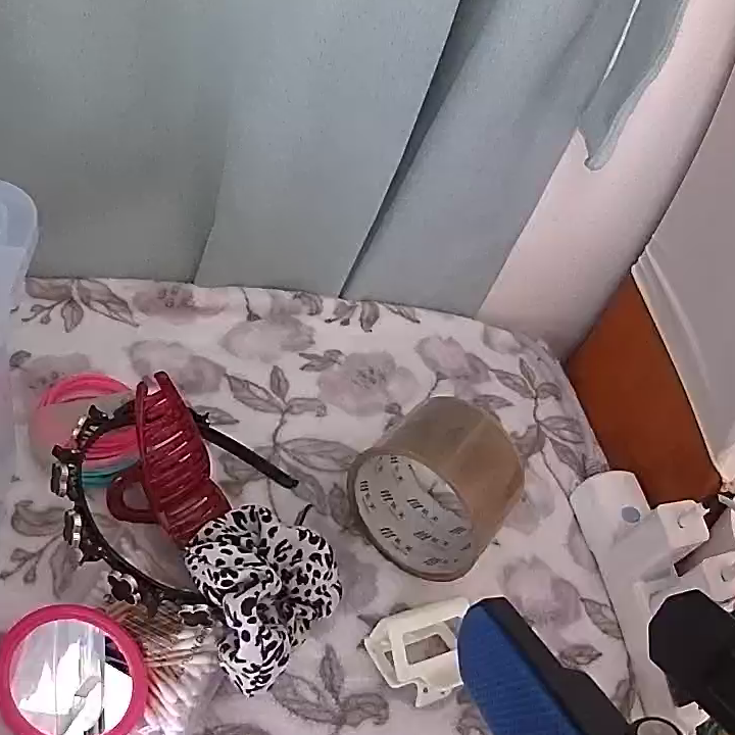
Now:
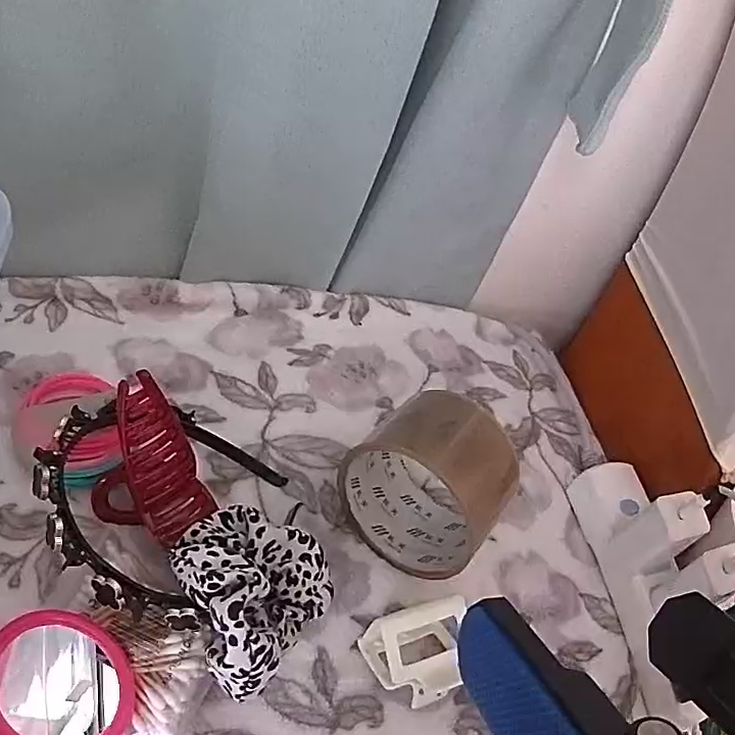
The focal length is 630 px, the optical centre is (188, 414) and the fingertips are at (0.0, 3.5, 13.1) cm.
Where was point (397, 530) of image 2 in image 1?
[404, 532]
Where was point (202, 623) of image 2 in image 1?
[214, 620]
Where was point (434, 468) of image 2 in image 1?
[441, 472]
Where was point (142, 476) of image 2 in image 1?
[157, 475]
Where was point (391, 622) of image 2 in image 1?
[397, 622]
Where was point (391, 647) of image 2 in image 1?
[397, 647]
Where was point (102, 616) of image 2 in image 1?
[117, 610]
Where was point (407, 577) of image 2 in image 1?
[414, 579]
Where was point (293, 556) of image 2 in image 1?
[303, 556]
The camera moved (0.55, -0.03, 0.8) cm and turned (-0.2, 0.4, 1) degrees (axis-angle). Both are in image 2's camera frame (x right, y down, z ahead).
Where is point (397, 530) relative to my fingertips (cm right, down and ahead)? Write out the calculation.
In image 1: (404, 532)
Lens distortion: small
Without the rotation = (404, 532) rotated by (0.2, -0.4, -1) degrees = (401, 526)
Shift in x = 401 − 397 = 4 px, too small to triangulate
Depth ≈ 32.1 cm
Right of the camera ≈ 11.2 cm
Down from the camera ≈ 6.2 cm
From the fingertips = (right, down, depth) − fingertips = (11.2, 6.2, 32.1) − (0.0, 3.5, 13.1) = (11.2, 2.7, 19.0) cm
Between the fingers? no
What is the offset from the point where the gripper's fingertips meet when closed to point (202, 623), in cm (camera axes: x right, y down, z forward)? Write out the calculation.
In image 1: (214, 620)
Lens distortion: too large to triangulate
Depth ≈ 27.4 cm
Right of the camera ≈ 0.6 cm
Down from the camera ≈ 9.5 cm
From the fingertips = (right, down, depth) − fingertips = (0.6, 9.5, 27.4) − (0.0, 3.5, 13.1) = (0.6, 6.0, 14.3) cm
Between the fingers? no
